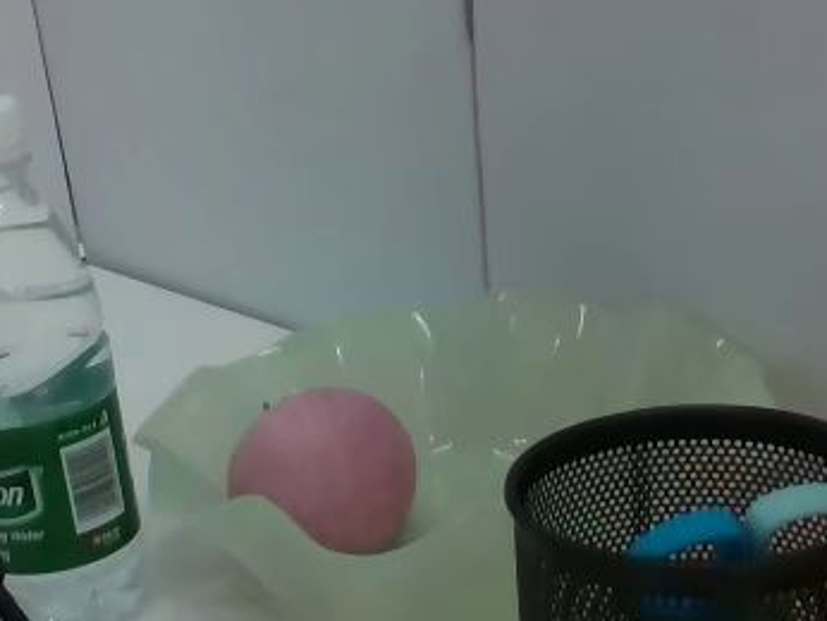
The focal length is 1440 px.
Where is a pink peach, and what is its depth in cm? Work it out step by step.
Position in the image: (321, 469)
Opposite edges: (256, 423), (412, 506)
Span in the image = √((412 - 256)² + (506 - 423)²) = 177 px
True span ≈ 6.2 cm
Distance from the camera = focal length · true span / span in the image = 1440 · 6.2 / 177 = 50.4 cm
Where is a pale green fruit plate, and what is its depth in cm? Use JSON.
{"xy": [450, 474], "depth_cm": 56.6}
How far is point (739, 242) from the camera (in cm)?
50.8
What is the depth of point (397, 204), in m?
0.66
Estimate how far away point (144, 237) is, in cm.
88.1
